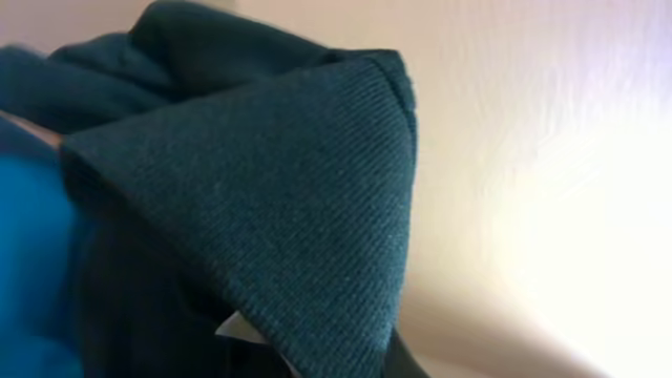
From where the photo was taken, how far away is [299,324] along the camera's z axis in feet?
0.218

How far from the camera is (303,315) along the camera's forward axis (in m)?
0.068

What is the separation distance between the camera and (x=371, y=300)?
2.76 inches

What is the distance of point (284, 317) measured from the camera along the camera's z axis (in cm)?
6.7
